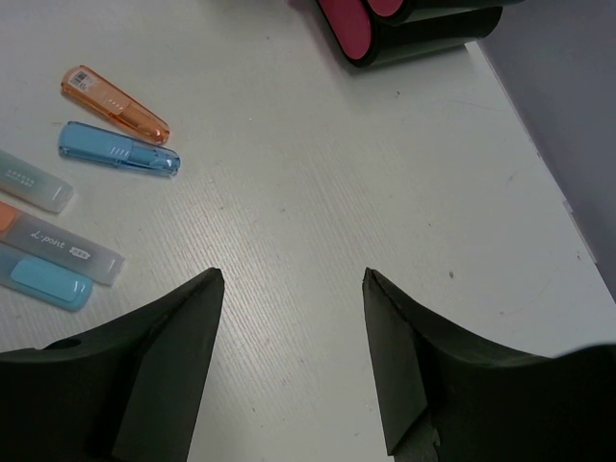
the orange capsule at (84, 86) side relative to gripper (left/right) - Left
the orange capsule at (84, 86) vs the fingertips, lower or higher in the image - Higher
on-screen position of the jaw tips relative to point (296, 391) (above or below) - Above
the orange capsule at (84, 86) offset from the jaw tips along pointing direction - 0.188 m
